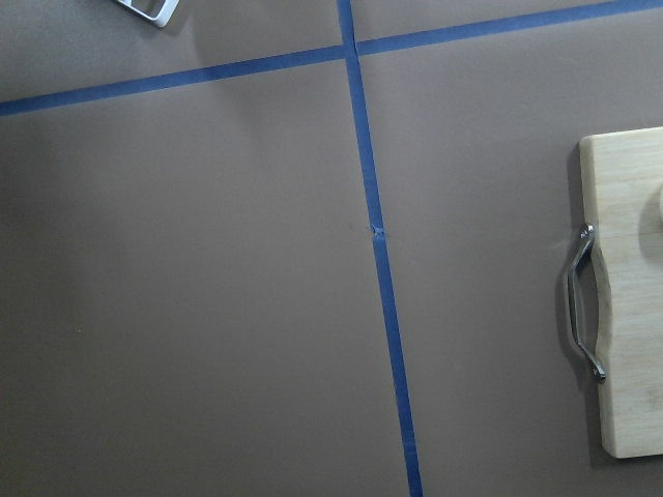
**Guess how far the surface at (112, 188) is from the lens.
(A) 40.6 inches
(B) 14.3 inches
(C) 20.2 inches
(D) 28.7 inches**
B

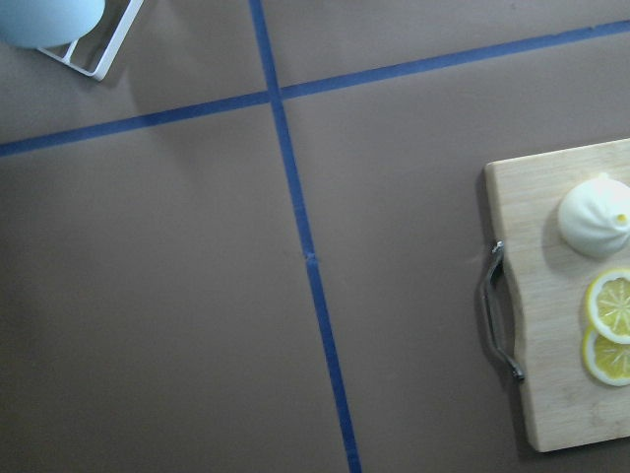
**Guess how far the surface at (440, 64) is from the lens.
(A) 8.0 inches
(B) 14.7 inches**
B

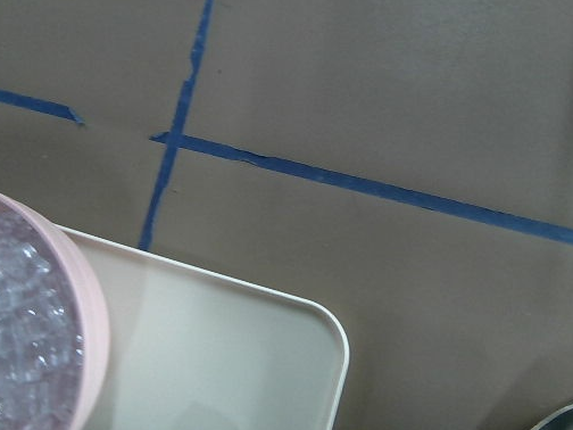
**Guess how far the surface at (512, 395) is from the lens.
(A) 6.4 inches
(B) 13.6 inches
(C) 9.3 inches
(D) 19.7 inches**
B

